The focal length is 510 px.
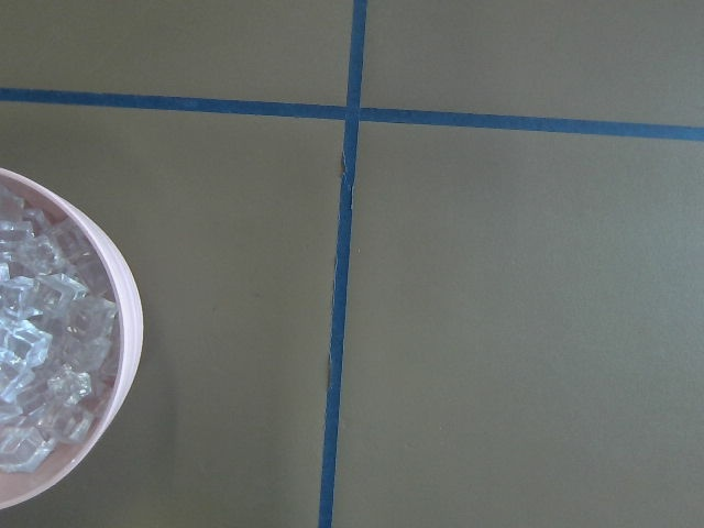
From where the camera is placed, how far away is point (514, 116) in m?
0.379

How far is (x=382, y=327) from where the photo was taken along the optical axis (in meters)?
0.382

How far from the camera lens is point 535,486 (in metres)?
0.382

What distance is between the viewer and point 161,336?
38.4 cm

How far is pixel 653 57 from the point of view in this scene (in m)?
0.378

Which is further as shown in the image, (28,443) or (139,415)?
(139,415)

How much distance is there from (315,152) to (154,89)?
13.0 cm

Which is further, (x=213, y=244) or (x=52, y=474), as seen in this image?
(x=213, y=244)

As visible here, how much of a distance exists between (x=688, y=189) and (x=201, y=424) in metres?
0.405

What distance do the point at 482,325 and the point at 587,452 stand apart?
12.4 cm

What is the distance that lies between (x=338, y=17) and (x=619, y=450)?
38.8cm

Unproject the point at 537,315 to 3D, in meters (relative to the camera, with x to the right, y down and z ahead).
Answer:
(0.138, 0.040, 0.381)

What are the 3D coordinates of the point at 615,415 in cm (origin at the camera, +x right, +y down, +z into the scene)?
(19.6, 11.5, 38.1)

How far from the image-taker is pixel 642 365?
0.380m

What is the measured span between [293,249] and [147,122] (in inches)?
5.71

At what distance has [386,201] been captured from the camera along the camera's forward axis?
381 millimetres

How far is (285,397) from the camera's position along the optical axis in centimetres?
38.3

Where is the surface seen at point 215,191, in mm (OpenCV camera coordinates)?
(-104, -53, 383)

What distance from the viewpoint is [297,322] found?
1.256ft

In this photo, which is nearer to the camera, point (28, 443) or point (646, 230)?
point (28, 443)

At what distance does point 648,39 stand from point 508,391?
11.13 inches
